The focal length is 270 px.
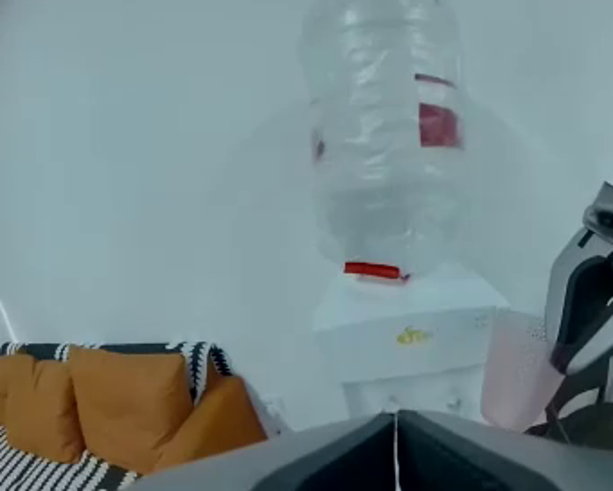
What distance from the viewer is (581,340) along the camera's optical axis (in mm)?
119

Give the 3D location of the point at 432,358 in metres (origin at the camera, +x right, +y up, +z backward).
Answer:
(0.180, -0.170, -0.348)

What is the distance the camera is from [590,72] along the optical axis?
42.6 centimetres

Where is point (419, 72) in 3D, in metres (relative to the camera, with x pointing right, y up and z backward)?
(0.138, 0.242, -0.320)

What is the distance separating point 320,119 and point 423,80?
155mm

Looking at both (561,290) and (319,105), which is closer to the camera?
(561,290)

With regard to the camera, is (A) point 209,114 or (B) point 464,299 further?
(A) point 209,114

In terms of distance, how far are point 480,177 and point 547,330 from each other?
21.37 inches

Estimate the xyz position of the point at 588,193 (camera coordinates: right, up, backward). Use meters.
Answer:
(0.762, 0.179, -0.490)

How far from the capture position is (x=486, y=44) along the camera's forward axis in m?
0.503

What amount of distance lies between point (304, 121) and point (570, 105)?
27.92 inches

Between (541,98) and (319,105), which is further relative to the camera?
(541,98)

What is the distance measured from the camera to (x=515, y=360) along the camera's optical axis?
0.534 ft

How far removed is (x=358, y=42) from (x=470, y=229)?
19.63 inches

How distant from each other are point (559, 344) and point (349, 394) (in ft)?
1.102

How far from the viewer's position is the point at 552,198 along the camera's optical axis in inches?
20.67

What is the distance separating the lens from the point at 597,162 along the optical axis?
46.7 centimetres

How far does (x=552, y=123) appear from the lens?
1.612ft

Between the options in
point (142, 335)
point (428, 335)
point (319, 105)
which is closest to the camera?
point (428, 335)

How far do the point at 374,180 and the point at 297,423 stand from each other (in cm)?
83.9

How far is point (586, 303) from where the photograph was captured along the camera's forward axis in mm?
133

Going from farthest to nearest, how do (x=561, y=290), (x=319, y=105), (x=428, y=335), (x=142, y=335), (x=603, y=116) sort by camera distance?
(x=142, y=335), (x=603, y=116), (x=319, y=105), (x=428, y=335), (x=561, y=290)

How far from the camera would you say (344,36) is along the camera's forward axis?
33.3 cm
